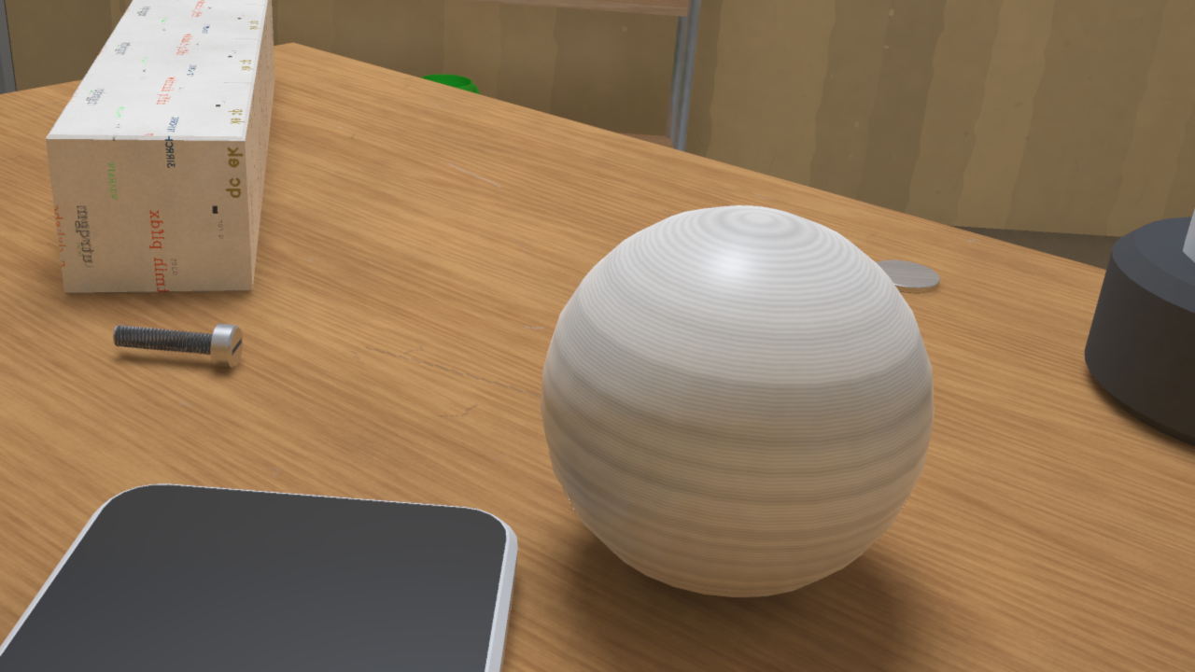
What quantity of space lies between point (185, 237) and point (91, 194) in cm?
2.3

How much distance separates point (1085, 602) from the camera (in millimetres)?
221

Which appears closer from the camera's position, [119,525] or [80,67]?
[119,525]

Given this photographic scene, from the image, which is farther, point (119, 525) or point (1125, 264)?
point (1125, 264)

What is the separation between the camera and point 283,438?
0.822 feet

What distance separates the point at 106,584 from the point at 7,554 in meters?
0.030

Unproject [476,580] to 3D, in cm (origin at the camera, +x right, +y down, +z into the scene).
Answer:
(-1.9, 3.9, 20.0)

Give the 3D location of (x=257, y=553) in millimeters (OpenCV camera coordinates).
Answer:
(-55, 35, 202)

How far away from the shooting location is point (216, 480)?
23.5cm

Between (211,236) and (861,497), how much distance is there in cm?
18.5

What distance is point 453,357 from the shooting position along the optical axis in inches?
11.33

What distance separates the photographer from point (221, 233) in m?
0.303

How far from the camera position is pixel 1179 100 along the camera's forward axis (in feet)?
8.238

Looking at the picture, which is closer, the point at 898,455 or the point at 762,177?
the point at 898,455

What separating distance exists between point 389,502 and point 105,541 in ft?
0.153

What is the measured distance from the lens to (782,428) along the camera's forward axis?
0.178 meters

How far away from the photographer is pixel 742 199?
0.404 m
